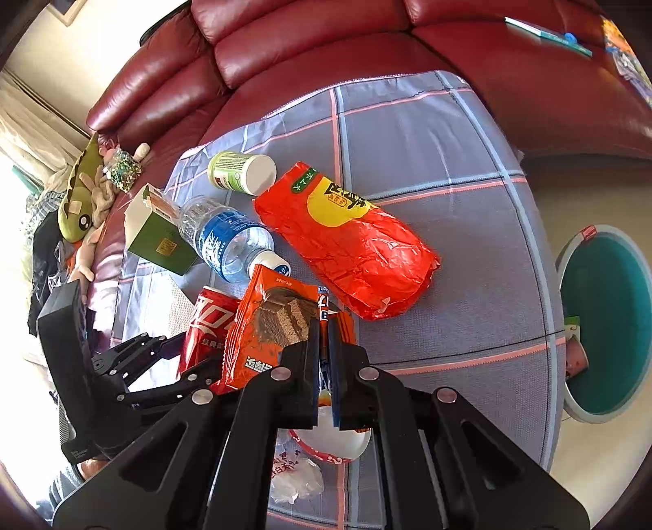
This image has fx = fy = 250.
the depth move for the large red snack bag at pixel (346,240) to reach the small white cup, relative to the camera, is closer
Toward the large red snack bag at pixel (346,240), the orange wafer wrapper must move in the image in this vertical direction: up.
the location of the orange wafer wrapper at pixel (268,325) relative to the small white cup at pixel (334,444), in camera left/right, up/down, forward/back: 40 millimetres left, 95 millimetres up and 6 millimetres back
